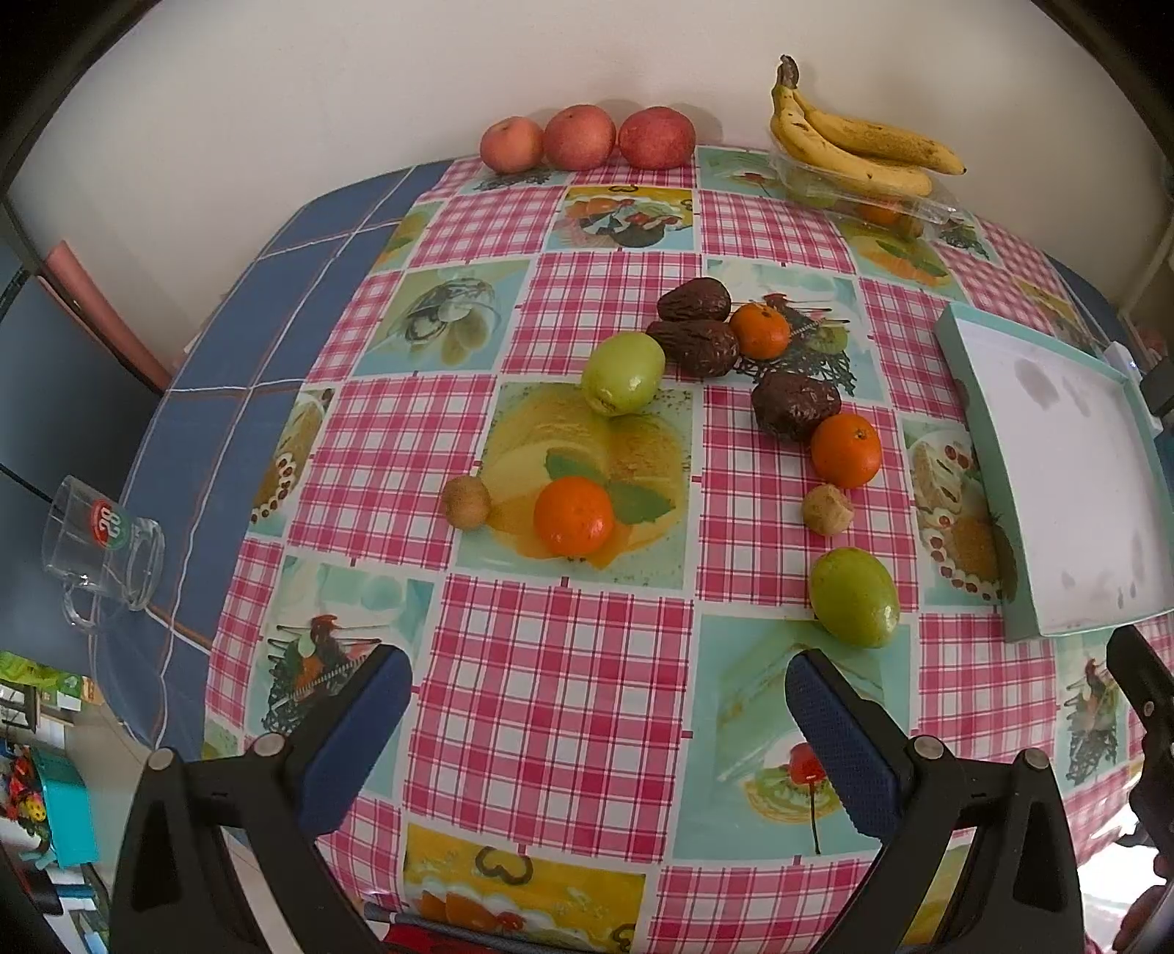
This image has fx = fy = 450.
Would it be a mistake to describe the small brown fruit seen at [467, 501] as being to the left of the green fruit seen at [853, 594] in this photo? no
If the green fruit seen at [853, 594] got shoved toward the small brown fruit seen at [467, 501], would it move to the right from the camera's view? no
